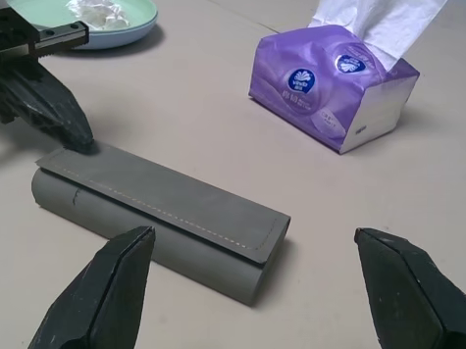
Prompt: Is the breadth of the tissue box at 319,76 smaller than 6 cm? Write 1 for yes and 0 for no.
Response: 0

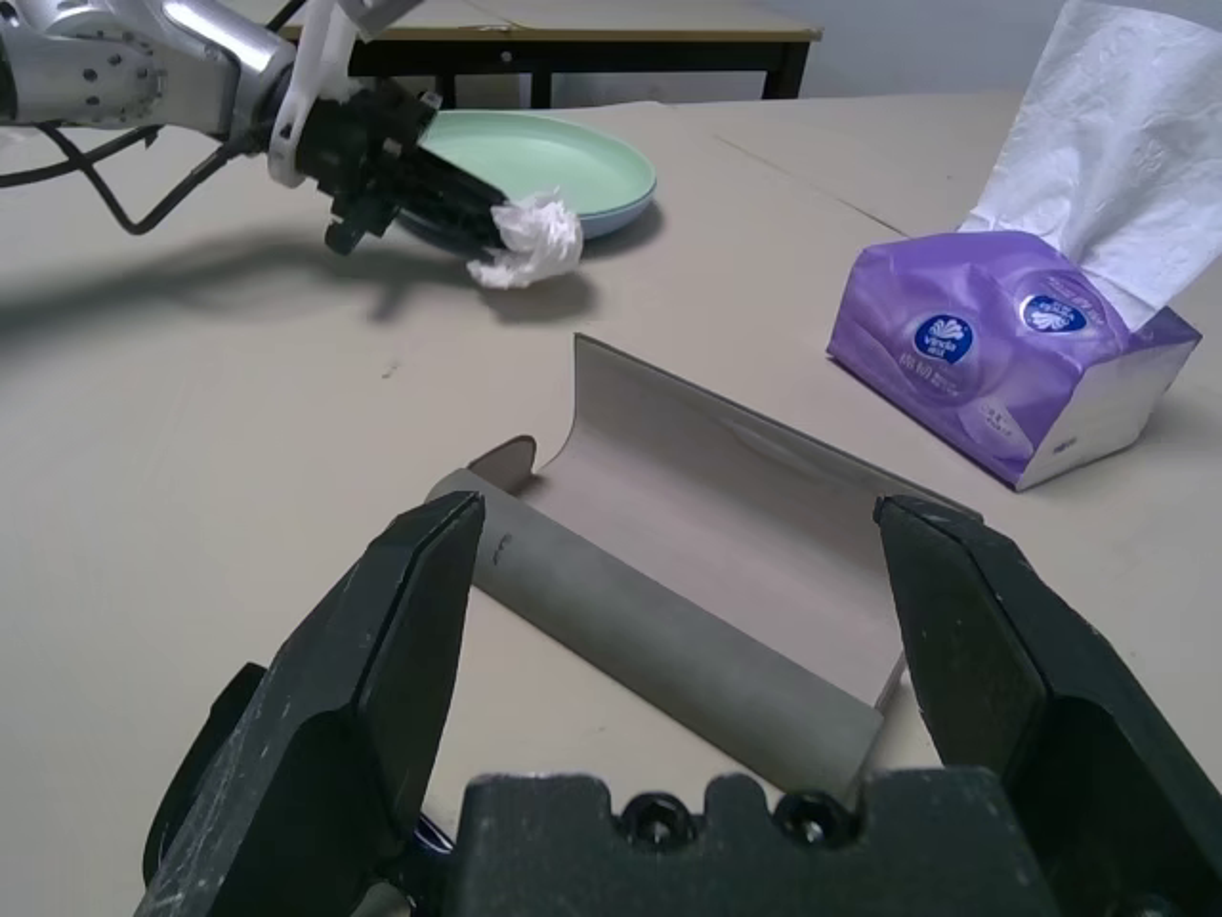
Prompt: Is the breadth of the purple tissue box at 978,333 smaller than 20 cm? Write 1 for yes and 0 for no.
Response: 1

